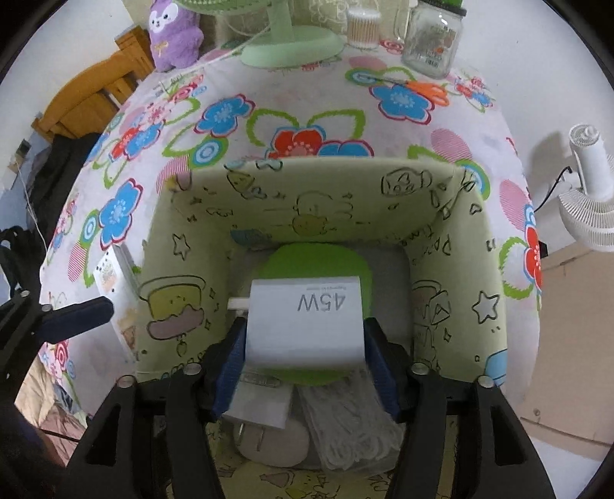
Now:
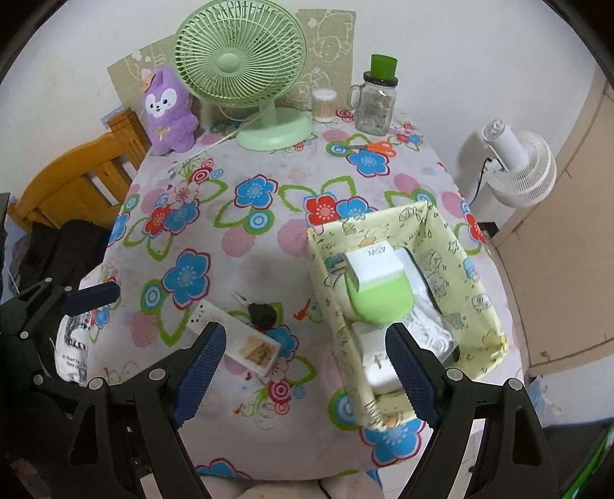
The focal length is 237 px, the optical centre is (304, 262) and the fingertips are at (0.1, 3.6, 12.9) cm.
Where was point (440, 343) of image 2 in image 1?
[372, 445]
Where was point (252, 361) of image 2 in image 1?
[125, 339]
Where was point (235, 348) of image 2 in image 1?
[116, 318]
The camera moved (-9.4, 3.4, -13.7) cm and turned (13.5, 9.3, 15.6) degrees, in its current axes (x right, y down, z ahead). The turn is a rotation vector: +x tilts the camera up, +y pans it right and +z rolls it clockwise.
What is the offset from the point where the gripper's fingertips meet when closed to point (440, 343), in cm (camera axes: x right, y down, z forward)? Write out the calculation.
Match in image 1: (372, 445)
Lens distortion: too large to triangulate
Estimated depth ≈ 23.0 cm
Right of the camera ≈ 15.7 cm
Down from the camera ≈ 9.3 cm
Offset = (right, down, depth) − fingertips = (15.7, 9.3, 23.0) − (0.1, 3.6, 12.9) = (15.6, 5.7, 10.1) cm
If I closed now, would that point be between the fingertips? no
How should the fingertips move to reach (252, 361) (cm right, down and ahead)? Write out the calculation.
Match in image 1: (125, 339)
Lens distortion: too large to triangulate
Estimated depth ≈ 24.5 cm
Right of the camera ≈ -5.9 cm
Down from the camera ≈ 11.0 cm
Offset = (right, down, depth) − fingertips = (-5.9, 11.0, 24.5) − (0.1, 3.6, 12.9) = (-6.0, 7.4, 11.6) cm
If I closed now, would that point be between the fingertips? no
